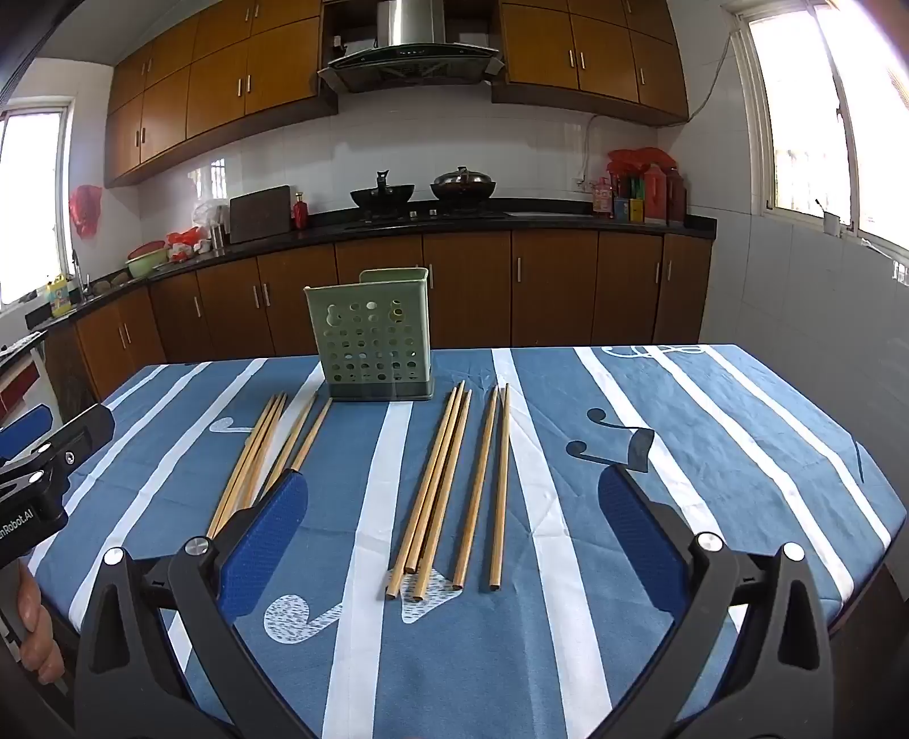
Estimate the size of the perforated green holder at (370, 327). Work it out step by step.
Actual size ~ 15.9 cm
Edges: (365, 270), (373, 400)
Size in the image = sqrt((373 - 365)**2 + (400 - 270)**2) = 130 px
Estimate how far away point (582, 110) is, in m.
1.613
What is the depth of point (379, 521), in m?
0.255
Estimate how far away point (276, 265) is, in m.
1.395
